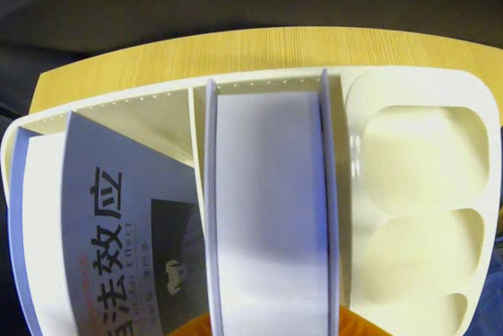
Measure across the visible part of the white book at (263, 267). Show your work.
Physical span: about 4.2 cm
Edges: (209, 269), (337, 265)
Span in pixels = sqrt((337 - 209)^2 + (269 - 265)^2) = 128 px
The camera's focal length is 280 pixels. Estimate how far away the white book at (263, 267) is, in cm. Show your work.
Distance = focal length * physical span / span in pixels = 280 * 4.2 / 128 = 9.2 cm
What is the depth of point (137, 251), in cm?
11.5
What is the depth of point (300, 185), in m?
0.090
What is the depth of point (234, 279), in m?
0.087
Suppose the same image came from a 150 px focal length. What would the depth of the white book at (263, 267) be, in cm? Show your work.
Distance = focal length * physical span / span in pixels = 150 * 4.2 / 128 = 4.9 cm
